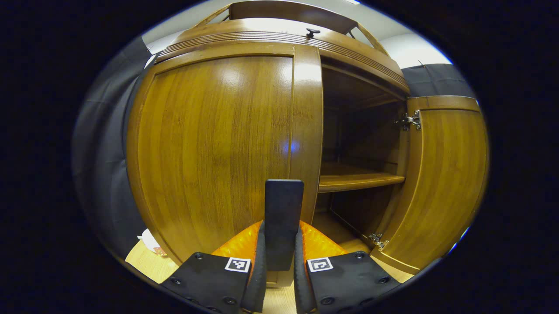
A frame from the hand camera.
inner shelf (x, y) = x=358, y=179
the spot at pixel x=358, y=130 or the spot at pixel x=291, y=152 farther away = spot at pixel x=358, y=130
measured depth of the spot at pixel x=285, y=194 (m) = 0.103
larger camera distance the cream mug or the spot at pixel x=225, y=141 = Not in frame.
